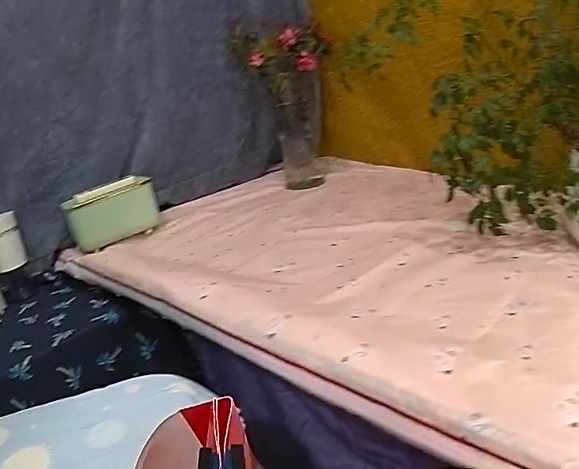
[request] So how far away from us is the spot at [30, 451] in this picture (centimeters)?
[reply] 43.4 centimeters
[request] Tell me the distance from the viewpoint to the spot at [245, 254]. Report lengths in centimeters.
[reply] 79.6 centimeters
[request] What is the distance between the spot at [245, 254] and the spot at [338, 80], measured point to point (centimeters)?
[reply] 60.0 centimeters
[request] Between the spot at [284, 281] and the spot at [92, 99], what's closest to the camera?
[reply] the spot at [284, 281]
[request] Checking: how far is the spot at [574, 263] from my camera right now (centimeters)?
[reply] 58.2 centimeters
